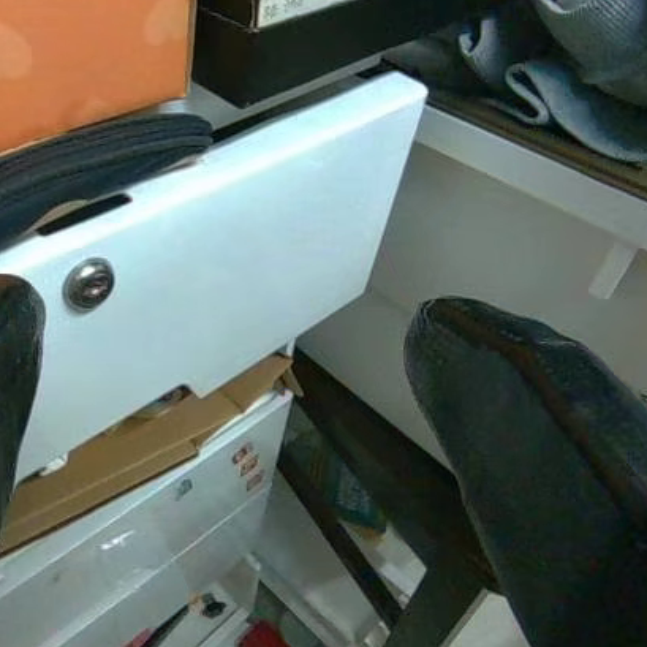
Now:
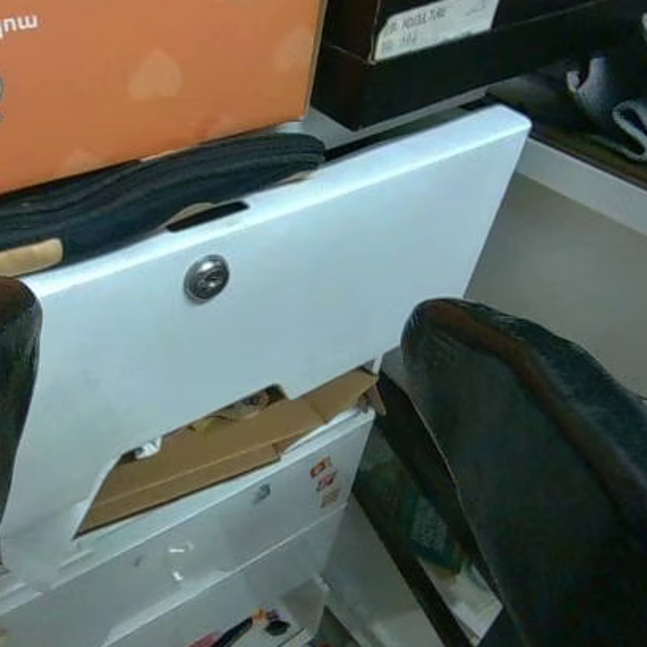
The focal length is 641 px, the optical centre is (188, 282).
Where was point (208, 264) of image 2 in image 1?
[88, 269]
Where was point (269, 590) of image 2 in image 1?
[205, 574]
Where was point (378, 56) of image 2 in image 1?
[262, 22]
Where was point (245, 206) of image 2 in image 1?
[127, 199]
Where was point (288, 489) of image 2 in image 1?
[211, 479]
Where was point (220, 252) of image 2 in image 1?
[102, 254]
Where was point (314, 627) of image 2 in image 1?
[249, 603]
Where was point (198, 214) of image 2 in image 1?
[71, 213]
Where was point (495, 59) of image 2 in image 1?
[388, 22]
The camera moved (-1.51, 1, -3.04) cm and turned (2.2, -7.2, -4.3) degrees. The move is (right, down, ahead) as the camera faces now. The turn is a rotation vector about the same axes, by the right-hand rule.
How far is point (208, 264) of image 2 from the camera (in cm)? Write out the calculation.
Match in image 1: (88, 269)
Lens distortion: small
Corrected for the turn = (88, 269) rotated by (-2.2, 7.2, 4.3) degrees = (170, 289)
Disparity in x = 170 - 208 = -38 px
Pixels from centre = 170 - 188 = -18 px
Depth = (focal length * move right - pixels from centre * move ahead) / disparity = (641 * (-1.51) - (-18) * (-3.04)) / (-38) = (-967.91 - 54.72) / (-38) = -1022.63 / (-38) = 26.9 cm
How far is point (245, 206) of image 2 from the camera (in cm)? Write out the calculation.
Match in image 1: (127, 199)
Lens distortion: small
Corrected for the turn = (127, 199) rotated by (-2.2, 7.2, 4.3) degrees = (213, 223)
Disparity in x = 213 - 245 = -32 px
Pixels from centre = 213 - 188 = 25 px
Depth = (focal length * move right - pixels from centre * move ahead) / disparity = (641 * (-1.51) - 25 * (-3.04)) / (-32) = (-967.91 - (-76)) / (-32) = -891.91 / (-32) = 27.9 cm
